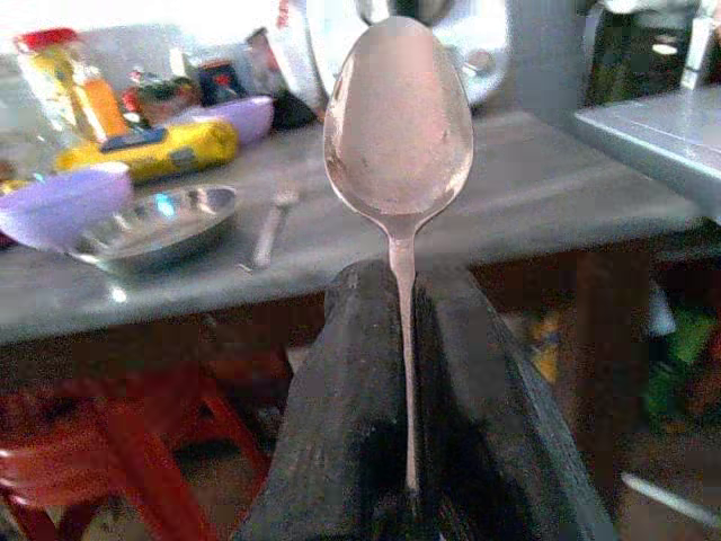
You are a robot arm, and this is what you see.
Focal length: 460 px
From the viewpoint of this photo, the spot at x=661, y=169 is 16.7 in away.
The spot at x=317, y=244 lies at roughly 15.1 in from the camera.
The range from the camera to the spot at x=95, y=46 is 36.4 in.
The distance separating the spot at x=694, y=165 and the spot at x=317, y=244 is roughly 12.8 in.
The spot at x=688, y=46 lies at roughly 23.3 in from the camera.
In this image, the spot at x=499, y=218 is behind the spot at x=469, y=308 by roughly 11.3 in.
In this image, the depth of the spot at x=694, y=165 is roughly 15.1 in.
